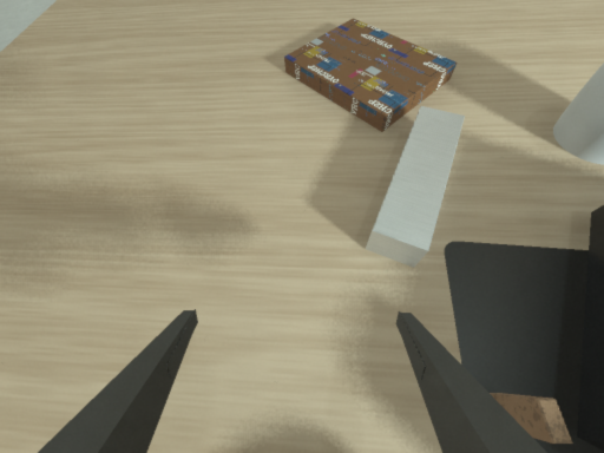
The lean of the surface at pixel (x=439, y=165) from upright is 90°.
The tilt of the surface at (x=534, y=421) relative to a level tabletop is 90°.
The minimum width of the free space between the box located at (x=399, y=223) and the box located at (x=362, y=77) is 2.3 cm.
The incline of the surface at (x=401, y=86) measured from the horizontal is 0°.
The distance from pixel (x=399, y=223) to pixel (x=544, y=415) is 12.7 cm.
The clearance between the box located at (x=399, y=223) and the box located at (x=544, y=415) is 9.2 cm.
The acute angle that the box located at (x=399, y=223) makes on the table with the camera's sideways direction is 65°.
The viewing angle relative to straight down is 29°.
